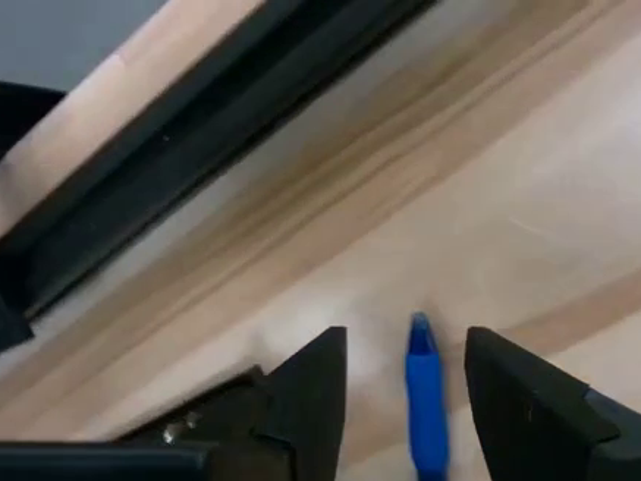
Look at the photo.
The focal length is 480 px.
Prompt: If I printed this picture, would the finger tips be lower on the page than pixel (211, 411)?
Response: no

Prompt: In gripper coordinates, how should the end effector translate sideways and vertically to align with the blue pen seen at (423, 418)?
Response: right 4 mm and down 28 mm

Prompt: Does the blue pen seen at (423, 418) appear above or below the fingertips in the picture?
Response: below

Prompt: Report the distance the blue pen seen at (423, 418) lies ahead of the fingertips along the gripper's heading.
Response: 12 mm

